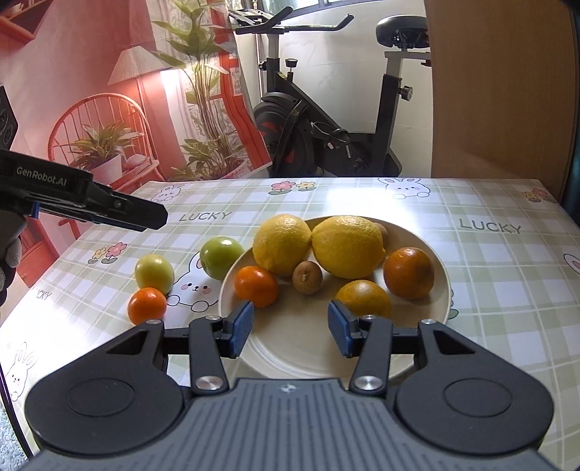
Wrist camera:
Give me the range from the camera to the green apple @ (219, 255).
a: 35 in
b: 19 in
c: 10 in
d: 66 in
c
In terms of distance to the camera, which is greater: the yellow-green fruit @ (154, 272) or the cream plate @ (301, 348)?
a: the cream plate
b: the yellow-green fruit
b
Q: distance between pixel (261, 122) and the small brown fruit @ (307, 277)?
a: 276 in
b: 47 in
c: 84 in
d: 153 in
b
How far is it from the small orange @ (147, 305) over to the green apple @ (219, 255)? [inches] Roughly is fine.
3 in
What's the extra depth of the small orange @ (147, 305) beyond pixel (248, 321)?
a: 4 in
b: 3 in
a
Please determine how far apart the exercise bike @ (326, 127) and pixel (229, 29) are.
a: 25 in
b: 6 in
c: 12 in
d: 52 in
a
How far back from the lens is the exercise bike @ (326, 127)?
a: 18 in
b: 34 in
b
